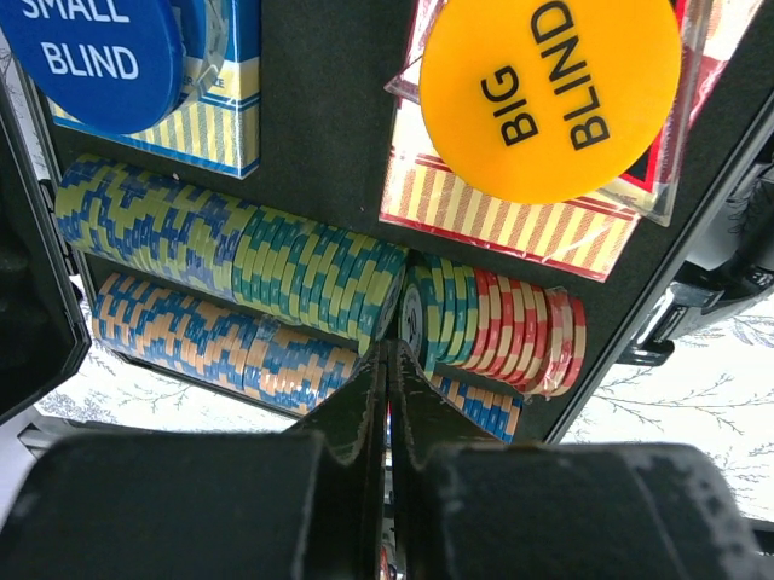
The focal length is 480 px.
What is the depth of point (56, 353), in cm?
21.2
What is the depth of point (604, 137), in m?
0.094
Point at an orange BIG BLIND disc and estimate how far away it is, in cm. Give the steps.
Pixel: (547, 96)
Endpoints: (421, 101), (671, 101)
Apparent size = 671 − 421 = 250 px
Real size ≈ 4.8 cm
Distance = focal length × real size / apparent size = 480 × 4.8 / 250 = 9.2 cm
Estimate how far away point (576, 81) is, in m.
0.089
